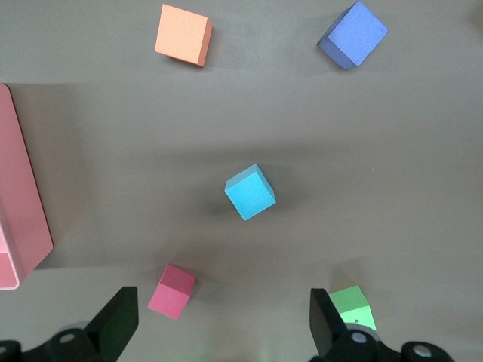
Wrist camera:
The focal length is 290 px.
**Question:** Would a left-to-right scan of this photo reach the red block near (x=171, y=296) before the blue block near (x=356, y=33)?
1) yes
2) no
**Answer:** 1) yes

**Question:** If I exchange the positions of the red block near (x=171, y=296) and the blue block near (x=356, y=33), which way does the blue block near (x=356, y=33) travel in this photo, right or left?
1) left
2) right
**Answer:** 1) left

